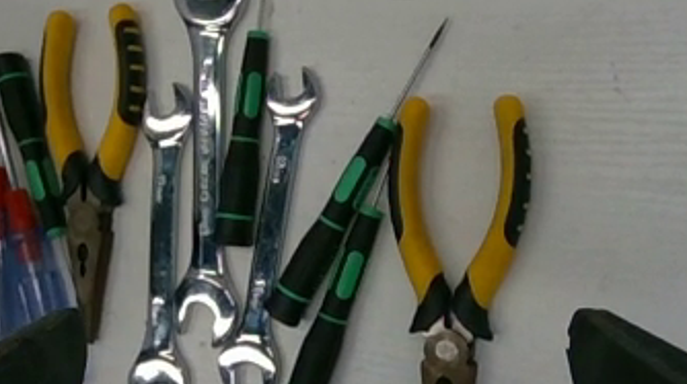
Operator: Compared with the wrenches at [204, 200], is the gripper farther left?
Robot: No
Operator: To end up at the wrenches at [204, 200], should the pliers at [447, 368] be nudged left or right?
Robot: Left
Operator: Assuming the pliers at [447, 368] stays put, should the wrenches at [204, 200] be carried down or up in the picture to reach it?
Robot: Down
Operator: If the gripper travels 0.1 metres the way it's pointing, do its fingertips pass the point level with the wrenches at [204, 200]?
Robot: No
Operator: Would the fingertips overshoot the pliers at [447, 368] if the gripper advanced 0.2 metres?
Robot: Yes
